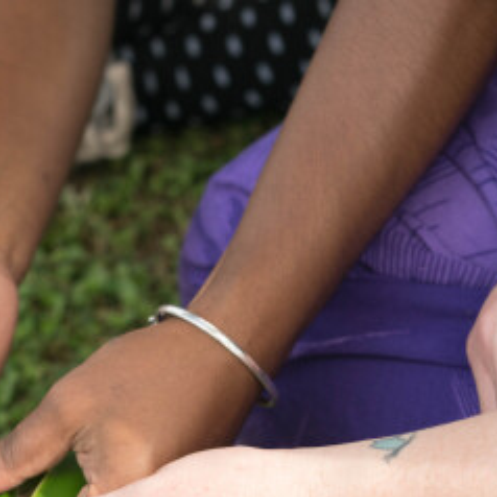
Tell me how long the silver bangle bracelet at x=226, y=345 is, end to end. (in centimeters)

around 6.6 centimeters

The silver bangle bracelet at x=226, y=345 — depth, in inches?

around 37.8 inches

